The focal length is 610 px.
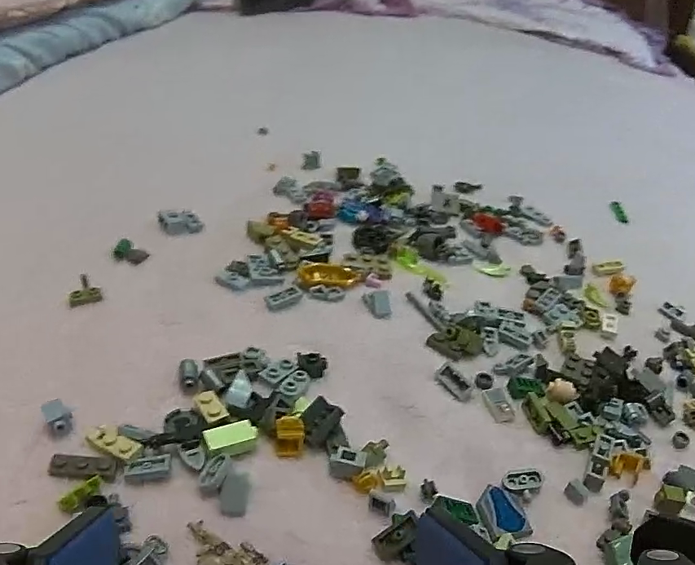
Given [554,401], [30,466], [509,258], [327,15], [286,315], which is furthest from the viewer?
[327,15]

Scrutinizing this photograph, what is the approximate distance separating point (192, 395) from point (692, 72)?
6.075 feet

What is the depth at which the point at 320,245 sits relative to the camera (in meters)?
0.33

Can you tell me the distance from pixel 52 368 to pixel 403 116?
44.9 centimetres

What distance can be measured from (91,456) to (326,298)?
0.14 m

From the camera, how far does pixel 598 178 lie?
1.689 feet

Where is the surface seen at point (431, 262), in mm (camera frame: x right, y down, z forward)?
(47, -11, 339)

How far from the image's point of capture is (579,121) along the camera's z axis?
689 millimetres

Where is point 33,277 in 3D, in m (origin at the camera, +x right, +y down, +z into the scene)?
(-0.163, -0.006, 0.291)

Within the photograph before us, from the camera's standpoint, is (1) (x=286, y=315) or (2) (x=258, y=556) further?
(1) (x=286, y=315)

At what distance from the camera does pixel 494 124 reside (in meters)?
0.61

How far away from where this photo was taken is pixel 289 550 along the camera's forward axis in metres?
0.17

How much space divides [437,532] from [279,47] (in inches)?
34.96

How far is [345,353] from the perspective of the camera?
260mm

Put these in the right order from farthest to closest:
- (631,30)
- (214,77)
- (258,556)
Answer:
(631,30) → (214,77) → (258,556)

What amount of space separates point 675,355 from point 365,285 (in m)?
0.17

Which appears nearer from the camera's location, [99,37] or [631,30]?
[99,37]

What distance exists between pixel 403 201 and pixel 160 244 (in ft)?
0.52

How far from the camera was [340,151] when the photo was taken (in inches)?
18.97

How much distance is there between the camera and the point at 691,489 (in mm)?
208

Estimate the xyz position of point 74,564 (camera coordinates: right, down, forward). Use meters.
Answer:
(-0.055, 0.057, 0.106)

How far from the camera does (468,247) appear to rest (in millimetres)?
351

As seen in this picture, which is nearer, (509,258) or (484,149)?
(509,258)
